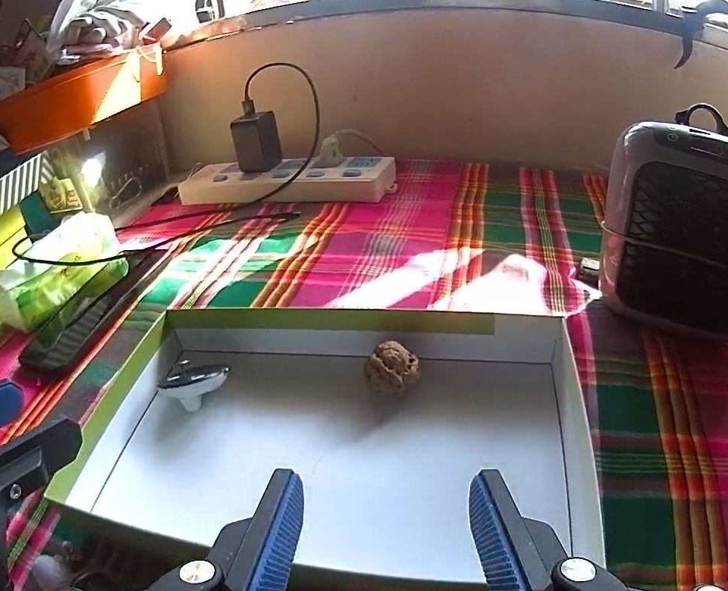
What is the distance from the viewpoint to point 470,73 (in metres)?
0.500

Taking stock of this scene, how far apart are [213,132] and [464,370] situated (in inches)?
21.39

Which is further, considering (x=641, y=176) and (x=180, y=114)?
(x=180, y=114)

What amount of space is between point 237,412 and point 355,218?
9.48 inches

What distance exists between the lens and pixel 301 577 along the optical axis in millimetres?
146

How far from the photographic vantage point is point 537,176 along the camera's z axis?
1.647ft

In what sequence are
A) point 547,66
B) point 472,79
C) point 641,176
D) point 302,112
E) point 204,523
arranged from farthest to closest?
1. point 302,112
2. point 472,79
3. point 547,66
4. point 641,176
5. point 204,523

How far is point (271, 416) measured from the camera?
9.58 inches

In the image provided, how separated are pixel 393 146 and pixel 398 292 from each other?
311 mm

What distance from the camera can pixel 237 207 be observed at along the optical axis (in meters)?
0.504

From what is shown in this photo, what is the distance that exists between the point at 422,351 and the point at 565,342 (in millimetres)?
81

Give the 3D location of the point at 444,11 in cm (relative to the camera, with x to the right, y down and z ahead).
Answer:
(8.8, -33.6, 46.8)

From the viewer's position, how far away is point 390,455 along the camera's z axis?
0.704ft

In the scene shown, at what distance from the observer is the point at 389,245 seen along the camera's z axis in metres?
0.377

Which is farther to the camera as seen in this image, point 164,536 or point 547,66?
point 547,66

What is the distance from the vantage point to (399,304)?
0.315m

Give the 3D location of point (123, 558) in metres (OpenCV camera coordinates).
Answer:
(-0.119, 0.122, 0.177)

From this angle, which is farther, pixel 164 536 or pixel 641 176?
pixel 641 176

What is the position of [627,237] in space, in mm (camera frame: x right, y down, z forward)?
(156, -40, 247)

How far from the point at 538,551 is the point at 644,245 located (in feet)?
0.744

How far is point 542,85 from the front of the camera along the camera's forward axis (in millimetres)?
479

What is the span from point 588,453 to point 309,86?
21.42 inches

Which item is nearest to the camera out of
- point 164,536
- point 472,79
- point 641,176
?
point 164,536
